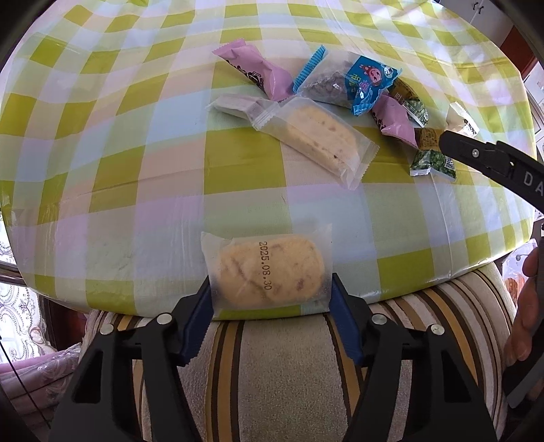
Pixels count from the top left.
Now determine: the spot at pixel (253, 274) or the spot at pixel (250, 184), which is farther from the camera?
The spot at pixel (250, 184).
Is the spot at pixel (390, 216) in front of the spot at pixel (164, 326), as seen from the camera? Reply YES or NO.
NO.
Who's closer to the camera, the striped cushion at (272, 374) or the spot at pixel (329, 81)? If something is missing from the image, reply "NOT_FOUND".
The striped cushion at (272, 374).
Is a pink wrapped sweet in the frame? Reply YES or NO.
YES.
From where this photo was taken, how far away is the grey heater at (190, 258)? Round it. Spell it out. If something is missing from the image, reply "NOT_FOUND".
NOT_FOUND
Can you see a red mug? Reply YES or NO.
NO.
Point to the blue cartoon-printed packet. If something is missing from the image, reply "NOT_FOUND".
(366, 83)
